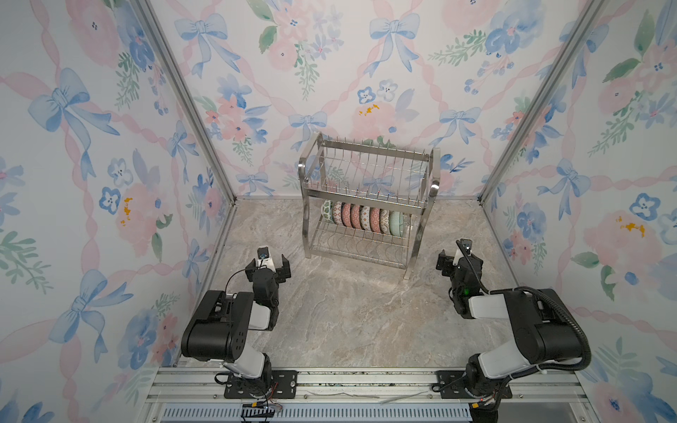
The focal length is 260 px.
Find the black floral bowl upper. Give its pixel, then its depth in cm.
(374, 216), 100.1 cm
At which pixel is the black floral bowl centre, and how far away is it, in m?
(346, 210), 1.019 m
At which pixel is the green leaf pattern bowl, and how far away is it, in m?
(327, 209), 1.025 m
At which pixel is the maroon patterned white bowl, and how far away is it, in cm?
(384, 213), 100.7 cm
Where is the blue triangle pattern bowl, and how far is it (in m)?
(337, 216), 1.025 m
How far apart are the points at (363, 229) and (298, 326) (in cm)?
42.7
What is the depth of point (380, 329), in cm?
86.1
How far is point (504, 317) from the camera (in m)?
0.576
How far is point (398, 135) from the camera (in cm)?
103.0
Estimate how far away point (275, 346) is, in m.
0.824
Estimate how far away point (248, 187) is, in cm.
122.3
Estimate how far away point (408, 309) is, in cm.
90.2
